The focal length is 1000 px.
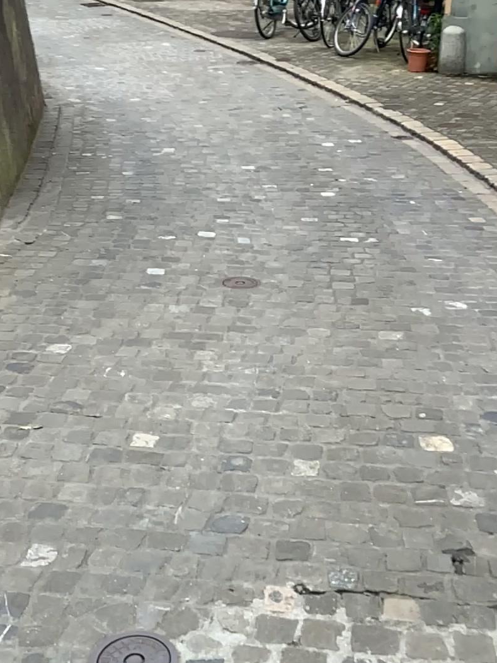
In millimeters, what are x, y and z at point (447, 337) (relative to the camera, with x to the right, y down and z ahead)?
(790, 23, 3979)

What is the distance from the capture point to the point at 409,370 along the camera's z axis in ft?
12.1

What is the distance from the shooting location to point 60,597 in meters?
2.38

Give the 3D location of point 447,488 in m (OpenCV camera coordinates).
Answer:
(0.57, 0.45, 2.88)

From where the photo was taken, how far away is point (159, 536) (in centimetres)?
263

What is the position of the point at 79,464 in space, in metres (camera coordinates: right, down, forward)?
(-0.50, 0.40, 2.97)

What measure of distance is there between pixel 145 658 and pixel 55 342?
73.7 inches

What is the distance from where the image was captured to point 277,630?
2270 mm

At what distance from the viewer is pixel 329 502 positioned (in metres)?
2.80

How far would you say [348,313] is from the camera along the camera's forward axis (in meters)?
4.23

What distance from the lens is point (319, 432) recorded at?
321 cm

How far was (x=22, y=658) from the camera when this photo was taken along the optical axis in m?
2.18

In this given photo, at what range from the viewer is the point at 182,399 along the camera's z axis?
3416mm
